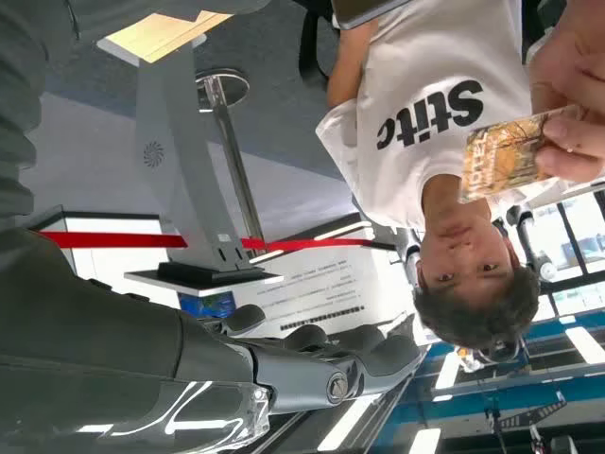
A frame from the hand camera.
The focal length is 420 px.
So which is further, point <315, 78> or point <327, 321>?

point <327, 321>

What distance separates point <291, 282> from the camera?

9.59 m

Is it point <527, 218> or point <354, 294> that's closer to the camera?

point <527, 218>

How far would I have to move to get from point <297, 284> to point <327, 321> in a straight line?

1.07 m

